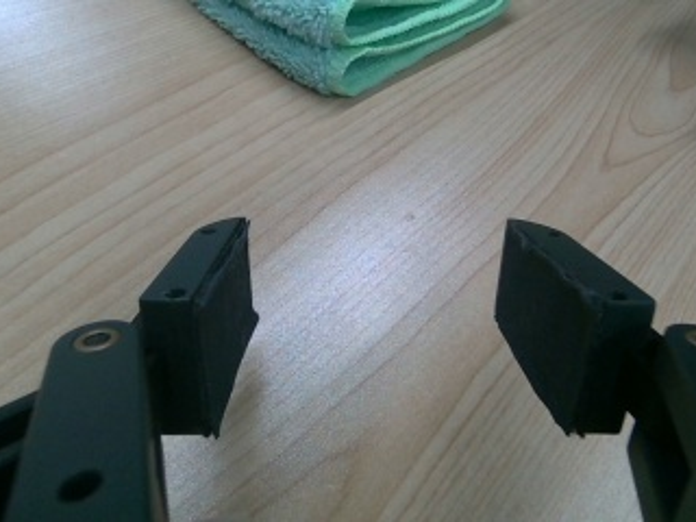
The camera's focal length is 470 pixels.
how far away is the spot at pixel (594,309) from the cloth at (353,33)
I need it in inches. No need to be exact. 5 in
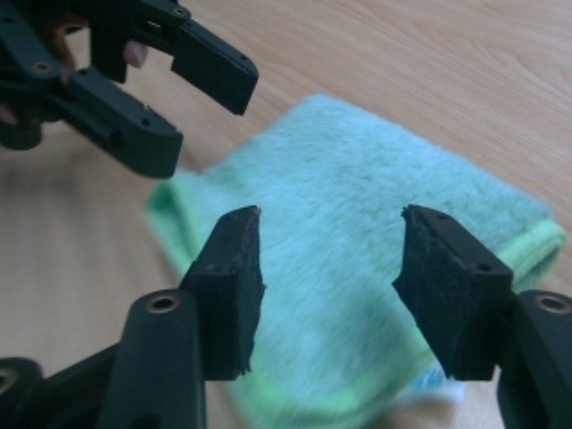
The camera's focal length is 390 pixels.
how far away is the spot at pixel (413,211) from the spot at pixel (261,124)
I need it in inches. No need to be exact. 7 in
